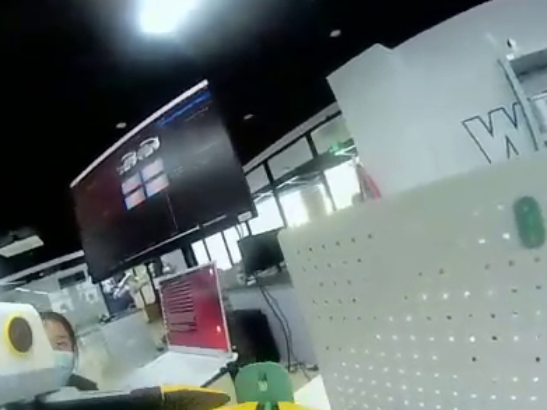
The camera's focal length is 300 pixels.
Is point (93, 400) or point (386, 157) the nearer one?
1. point (386, 157) 2. point (93, 400)
2
Order point (30, 245) and point (118, 399) by distance to the camera: which is closest?
1. point (30, 245) 2. point (118, 399)
2
Can you tell how far point (410, 44) is from the camera?
1. 378 cm 2. 237 cm
2
what depth is point (203, 101) at
1. 66 cm 2. 36 cm
1
Say the depth of point (344, 128).
1. 639 cm 2. 378 cm
2
